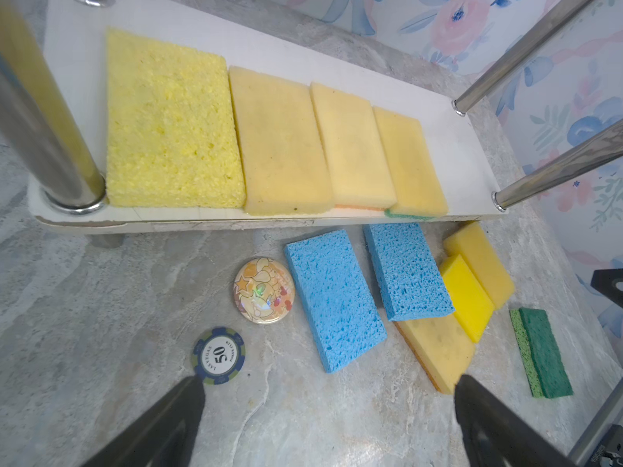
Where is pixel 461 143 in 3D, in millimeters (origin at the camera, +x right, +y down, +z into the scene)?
(226, -125, 380)

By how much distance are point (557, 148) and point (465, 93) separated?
16.59 inches

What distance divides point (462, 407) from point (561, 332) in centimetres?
53.8

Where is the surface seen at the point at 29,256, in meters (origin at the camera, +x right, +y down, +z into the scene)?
(-0.194, 0.015, 0.194)

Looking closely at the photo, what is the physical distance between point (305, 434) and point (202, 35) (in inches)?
13.29

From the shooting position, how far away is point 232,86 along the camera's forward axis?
0.211 metres

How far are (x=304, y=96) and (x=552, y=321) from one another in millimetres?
545

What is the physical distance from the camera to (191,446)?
0.285 ft

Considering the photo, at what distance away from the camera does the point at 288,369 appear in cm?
23.2

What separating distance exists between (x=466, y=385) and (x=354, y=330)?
0.179 m

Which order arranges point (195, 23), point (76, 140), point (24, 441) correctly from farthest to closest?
point (195, 23) > point (24, 441) > point (76, 140)

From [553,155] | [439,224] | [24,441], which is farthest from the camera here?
[553,155]

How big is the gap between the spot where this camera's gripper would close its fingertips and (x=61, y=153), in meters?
0.148

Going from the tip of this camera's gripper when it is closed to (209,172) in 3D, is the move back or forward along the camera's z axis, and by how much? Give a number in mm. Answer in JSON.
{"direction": "forward", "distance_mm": 88}

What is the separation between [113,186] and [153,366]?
0.123 metres

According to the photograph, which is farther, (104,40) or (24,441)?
(104,40)

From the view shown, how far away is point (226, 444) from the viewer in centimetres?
19.6

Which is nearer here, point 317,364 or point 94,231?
point 94,231

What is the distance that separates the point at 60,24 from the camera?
7.63 inches

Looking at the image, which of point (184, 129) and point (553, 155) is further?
point (553, 155)

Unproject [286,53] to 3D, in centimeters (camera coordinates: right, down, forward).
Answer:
(-2.5, -17.8, 28.4)

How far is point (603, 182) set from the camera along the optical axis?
540mm

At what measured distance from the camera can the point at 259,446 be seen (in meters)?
0.203

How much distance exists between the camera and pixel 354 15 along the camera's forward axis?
1.625ft

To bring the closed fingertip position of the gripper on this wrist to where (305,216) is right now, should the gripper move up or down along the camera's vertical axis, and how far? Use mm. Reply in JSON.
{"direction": "up", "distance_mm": 66}

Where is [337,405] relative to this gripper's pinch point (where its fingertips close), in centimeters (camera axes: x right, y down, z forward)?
(1.9, 9.6, 14.5)

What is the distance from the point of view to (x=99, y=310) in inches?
7.77
